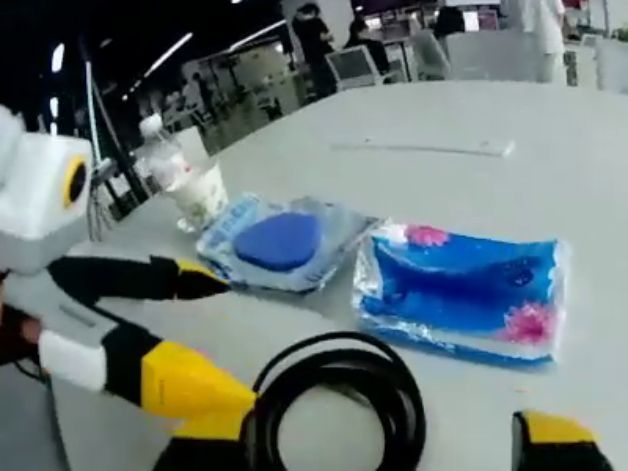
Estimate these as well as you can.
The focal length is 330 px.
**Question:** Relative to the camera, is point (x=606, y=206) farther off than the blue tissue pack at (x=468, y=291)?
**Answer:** yes

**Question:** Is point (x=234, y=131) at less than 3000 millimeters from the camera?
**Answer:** no

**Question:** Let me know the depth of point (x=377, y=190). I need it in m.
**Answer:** It's 0.379 meters away.

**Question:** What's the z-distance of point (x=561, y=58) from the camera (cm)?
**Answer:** Maybe 166.5 centimeters.

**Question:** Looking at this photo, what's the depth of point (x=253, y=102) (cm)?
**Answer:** Its depth is about 494.9 centimeters.

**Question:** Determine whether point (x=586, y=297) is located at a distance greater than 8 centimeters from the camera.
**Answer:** yes

